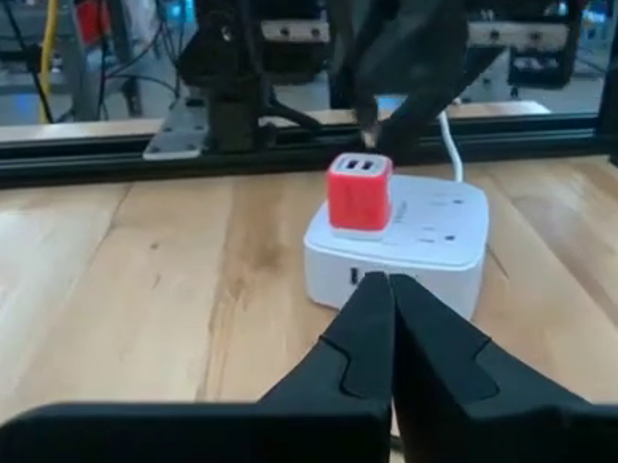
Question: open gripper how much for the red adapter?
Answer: 3.3cm

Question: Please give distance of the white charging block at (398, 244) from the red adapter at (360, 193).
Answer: 3.4cm

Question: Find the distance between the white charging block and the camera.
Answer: 27.4cm

